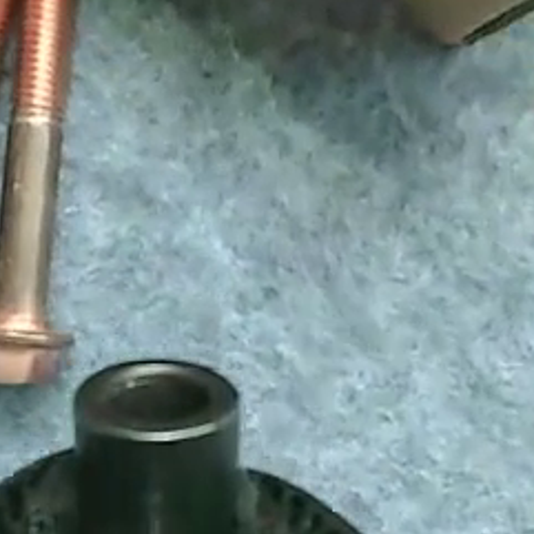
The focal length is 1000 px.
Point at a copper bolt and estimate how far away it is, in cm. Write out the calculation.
Position in the image: (16, 348)
Opposite edges: (18, 384), (23, 10)
Apparent span = sqrt((23 - 18)^2 + (384 - 10)^2) = 374 px
Real span: about 6.6 cm
Distance = focal length * real span / apparent span = 1000 * 6.6 / 374 = 17.6 cm
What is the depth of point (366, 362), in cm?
19.0
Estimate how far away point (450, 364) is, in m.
0.192
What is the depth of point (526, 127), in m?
0.190
